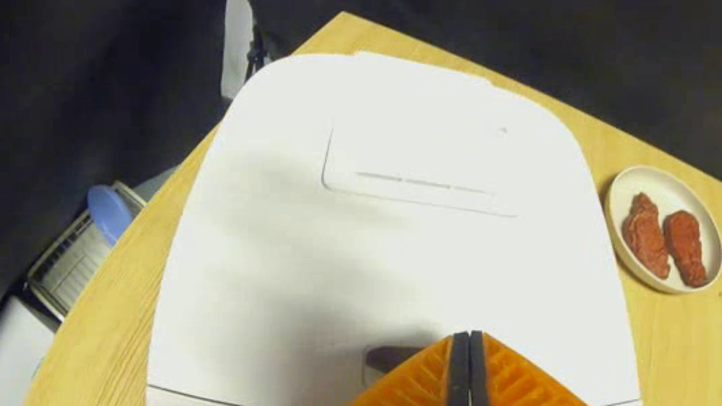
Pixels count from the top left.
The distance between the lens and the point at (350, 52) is 22.7 inches.
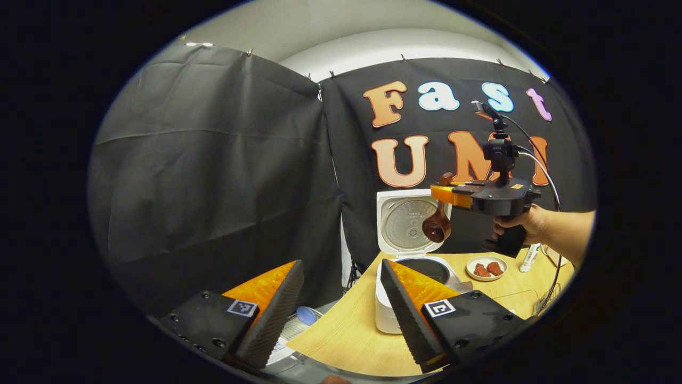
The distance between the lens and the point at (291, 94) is 31.3 inches.
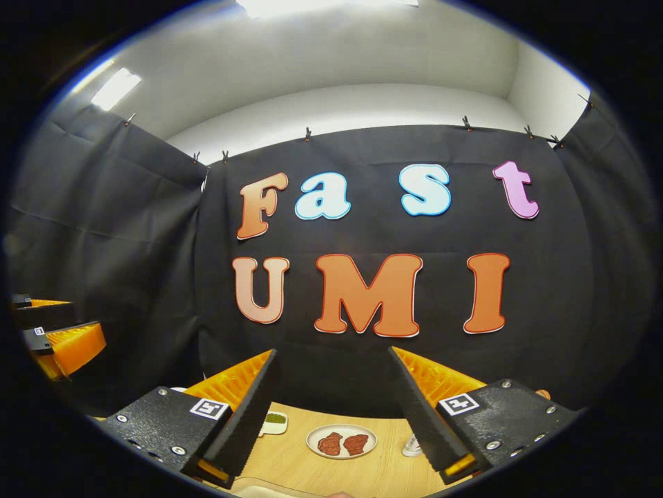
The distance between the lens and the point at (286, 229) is 33.8 inches.
